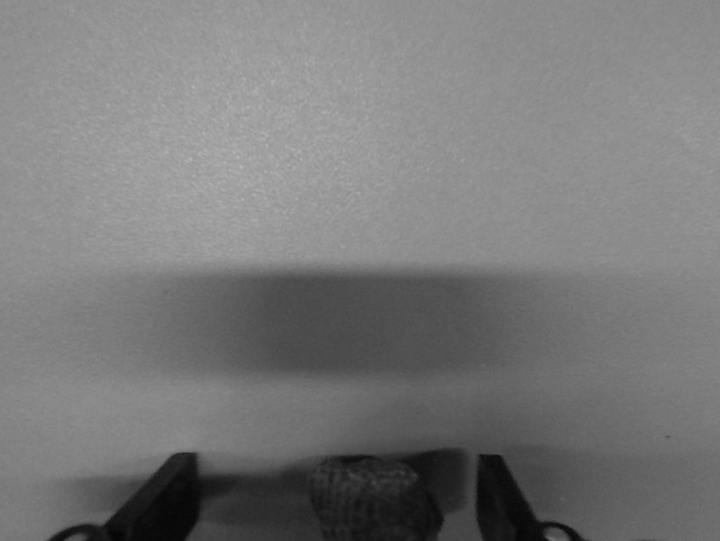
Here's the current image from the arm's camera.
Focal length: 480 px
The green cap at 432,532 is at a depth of 13cm.
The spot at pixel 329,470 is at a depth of 13cm.
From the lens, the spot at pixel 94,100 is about 13cm away.
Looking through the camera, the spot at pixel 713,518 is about 15cm away.
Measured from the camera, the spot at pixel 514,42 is 13cm away.
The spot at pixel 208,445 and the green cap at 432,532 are 7cm apart.
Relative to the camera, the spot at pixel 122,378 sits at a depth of 14cm.
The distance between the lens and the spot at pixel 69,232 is 13cm.
